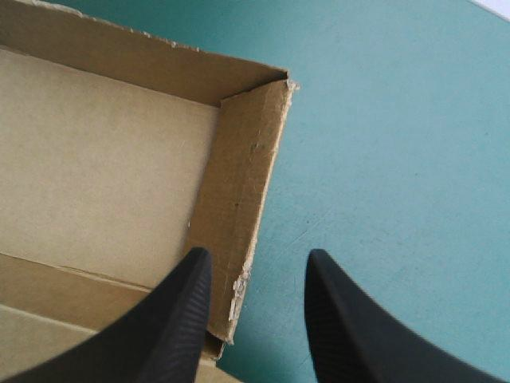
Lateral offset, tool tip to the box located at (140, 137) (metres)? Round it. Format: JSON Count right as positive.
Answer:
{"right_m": -0.10}
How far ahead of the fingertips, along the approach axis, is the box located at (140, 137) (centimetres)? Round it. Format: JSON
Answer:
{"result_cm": 23}
